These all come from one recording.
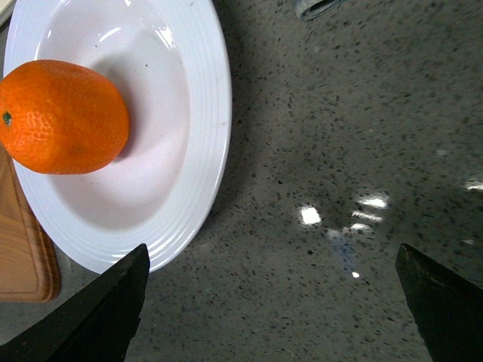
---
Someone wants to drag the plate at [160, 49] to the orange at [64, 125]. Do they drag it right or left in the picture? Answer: left
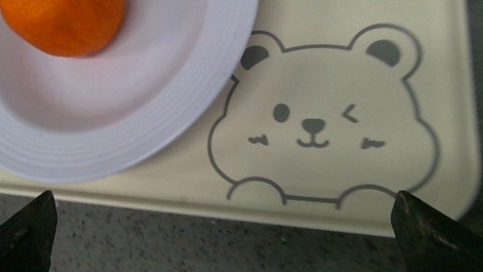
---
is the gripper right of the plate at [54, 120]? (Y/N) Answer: Y
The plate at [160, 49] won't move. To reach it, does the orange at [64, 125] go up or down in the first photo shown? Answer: up
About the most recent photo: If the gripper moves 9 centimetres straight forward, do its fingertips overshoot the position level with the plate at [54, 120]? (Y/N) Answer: N
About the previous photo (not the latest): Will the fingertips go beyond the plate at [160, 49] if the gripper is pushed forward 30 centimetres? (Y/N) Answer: Y
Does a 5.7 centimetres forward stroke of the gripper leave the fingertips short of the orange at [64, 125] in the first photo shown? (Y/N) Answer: Y
